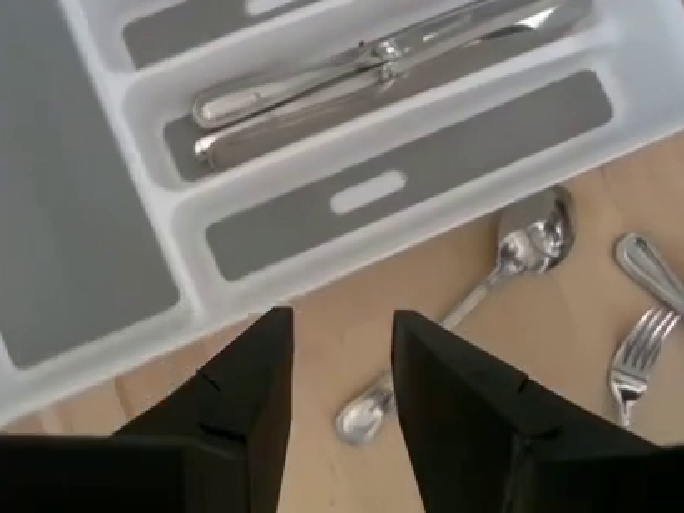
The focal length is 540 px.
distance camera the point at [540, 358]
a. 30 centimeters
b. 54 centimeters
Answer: a
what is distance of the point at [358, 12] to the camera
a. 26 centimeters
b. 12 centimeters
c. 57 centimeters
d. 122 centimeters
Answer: a
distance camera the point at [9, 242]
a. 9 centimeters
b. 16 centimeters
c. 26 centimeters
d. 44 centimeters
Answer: c
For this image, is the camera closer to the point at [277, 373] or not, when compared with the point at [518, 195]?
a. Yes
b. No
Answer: a
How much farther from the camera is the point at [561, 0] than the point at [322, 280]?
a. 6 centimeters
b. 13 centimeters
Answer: a
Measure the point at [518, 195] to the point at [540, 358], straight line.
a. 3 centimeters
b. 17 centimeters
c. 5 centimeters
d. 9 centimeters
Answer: d
